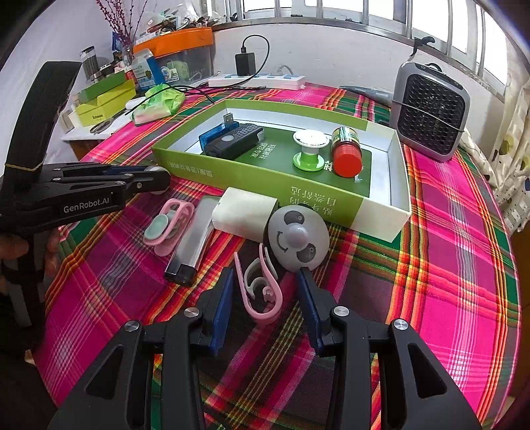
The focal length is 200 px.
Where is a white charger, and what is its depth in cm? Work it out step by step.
Location: (243, 215)
Edges: (235, 235), (249, 192)
Apparent size = sqrt((249 - 235)^2 + (235 - 192)^2) = 45 px
Physical size ≈ 3.3 cm
Depth = focal length * physical size / apparent size = 200 * 3.3 / 45 = 14.7 cm
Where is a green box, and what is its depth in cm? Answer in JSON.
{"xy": [231, 165], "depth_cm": 14.9}
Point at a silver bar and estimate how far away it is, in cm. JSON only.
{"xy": [192, 244], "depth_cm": 13.4}
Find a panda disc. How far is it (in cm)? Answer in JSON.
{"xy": [298, 238], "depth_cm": 12.0}
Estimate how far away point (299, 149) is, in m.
0.215
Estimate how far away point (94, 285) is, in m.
0.122
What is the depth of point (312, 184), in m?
0.130
